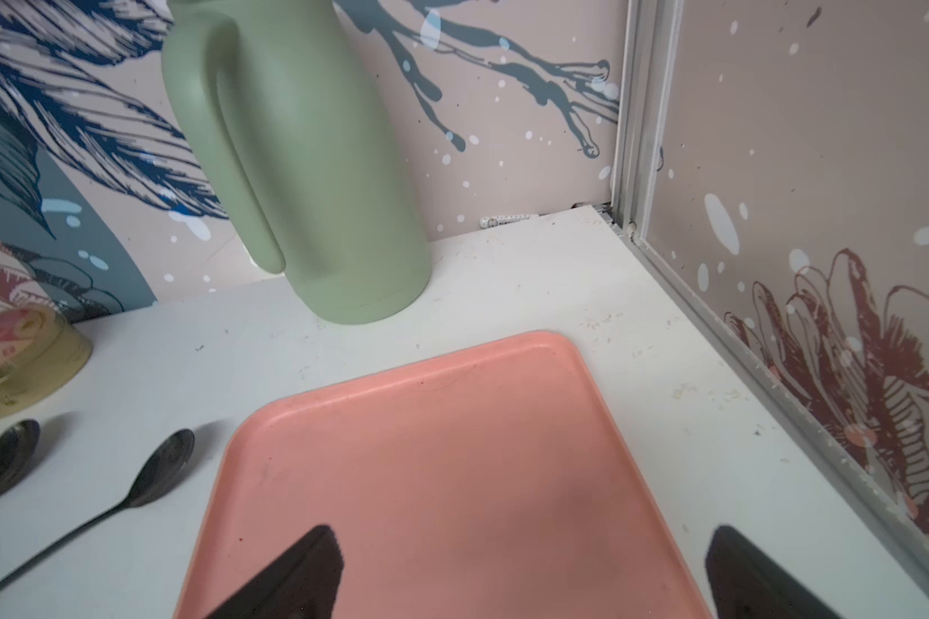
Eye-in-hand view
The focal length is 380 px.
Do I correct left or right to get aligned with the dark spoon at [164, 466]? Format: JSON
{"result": "left"}

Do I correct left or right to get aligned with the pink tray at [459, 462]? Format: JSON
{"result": "left"}

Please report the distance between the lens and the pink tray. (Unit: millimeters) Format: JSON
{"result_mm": 268}

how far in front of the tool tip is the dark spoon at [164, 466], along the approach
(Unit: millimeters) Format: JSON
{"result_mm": 135}

